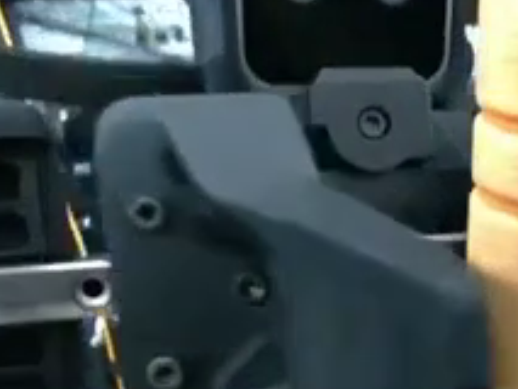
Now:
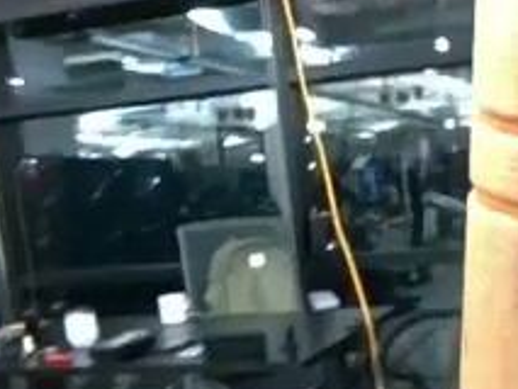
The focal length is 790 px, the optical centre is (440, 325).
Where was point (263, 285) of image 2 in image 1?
out of view
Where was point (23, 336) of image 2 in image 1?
out of view
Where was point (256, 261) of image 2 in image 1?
out of view
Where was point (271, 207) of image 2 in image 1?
out of view
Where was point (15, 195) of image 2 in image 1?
out of view
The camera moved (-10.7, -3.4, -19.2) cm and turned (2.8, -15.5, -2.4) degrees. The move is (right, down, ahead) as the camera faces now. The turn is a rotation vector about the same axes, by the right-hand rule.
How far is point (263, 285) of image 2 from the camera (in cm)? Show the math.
Same point in image 1: out of view, so can't triangulate
Estimated depth ≈ 308.7 cm
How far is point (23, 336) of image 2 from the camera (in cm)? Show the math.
Same point in image 1: out of view, so can't triangulate
Estimated depth ≈ 244.1 cm
